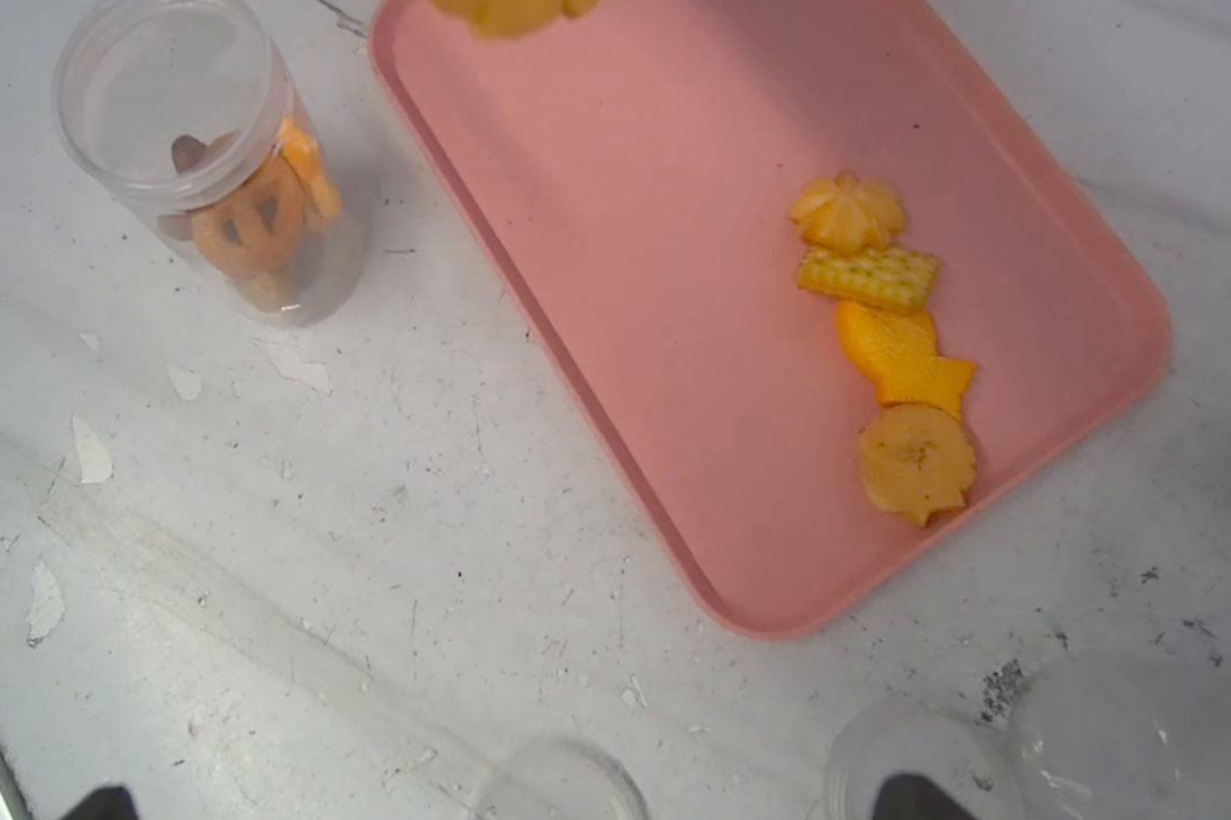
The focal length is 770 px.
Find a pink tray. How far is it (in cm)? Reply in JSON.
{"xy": [625, 139], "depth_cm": 33.8}
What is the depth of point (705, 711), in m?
0.290
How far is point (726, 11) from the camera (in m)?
0.350
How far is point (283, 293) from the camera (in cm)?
30.2
